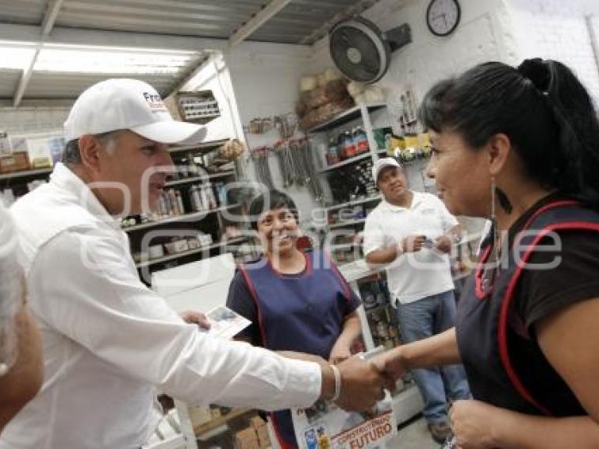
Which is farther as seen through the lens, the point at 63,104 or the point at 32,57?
the point at 63,104

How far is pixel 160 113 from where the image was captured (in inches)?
66.3

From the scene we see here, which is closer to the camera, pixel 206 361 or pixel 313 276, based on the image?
pixel 206 361

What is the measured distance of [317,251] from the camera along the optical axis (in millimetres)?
2534

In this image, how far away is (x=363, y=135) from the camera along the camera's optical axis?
5.32m

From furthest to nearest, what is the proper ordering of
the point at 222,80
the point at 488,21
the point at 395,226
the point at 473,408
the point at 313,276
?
the point at 222,80 → the point at 488,21 → the point at 395,226 → the point at 313,276 → the point at 473,408

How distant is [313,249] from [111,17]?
133 inches

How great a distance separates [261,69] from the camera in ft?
19.8

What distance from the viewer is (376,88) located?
5.45m

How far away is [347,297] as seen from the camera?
2318mm

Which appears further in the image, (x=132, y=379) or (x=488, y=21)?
(x=488, y=21)

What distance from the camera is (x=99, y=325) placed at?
4.23ft

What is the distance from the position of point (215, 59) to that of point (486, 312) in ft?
17.7

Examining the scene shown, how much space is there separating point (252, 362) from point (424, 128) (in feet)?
2.90

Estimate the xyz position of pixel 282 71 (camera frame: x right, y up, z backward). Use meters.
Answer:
(-0.22, 1.97, -6.25)

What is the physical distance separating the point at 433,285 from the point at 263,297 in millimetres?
1825

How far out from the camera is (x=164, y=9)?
4.70 m

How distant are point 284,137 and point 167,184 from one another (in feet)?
5.26

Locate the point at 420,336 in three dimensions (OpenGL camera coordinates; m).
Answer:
(0.90, -0.83, -3.56)

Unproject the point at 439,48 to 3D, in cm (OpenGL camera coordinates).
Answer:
(145, 182, -498)

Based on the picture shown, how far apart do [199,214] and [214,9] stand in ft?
6.94

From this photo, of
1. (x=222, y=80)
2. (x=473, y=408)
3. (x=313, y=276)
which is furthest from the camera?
(x=222, y=80)

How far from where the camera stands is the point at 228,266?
4597 millimetres
